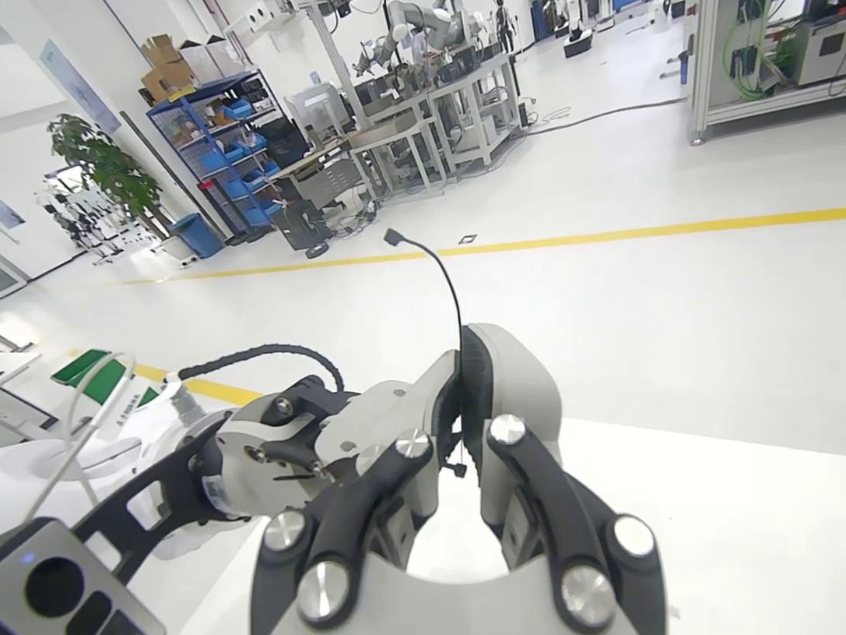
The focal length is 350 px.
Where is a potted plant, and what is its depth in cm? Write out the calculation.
Pixel: (88, 149)
Opposite edges: (99, 187), (128, 155)
Size in pixels = √((128 − 99)² + (187 − 155)²) = 43 px
Actual size ≈ 59.4 cm
Depth = focal length × actual size ÷ size in pixels = 350 × 59.4 ÷ 43 = 483.5 cm
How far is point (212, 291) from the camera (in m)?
3.912
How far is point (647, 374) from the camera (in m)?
1.275
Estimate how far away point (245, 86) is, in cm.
477.4
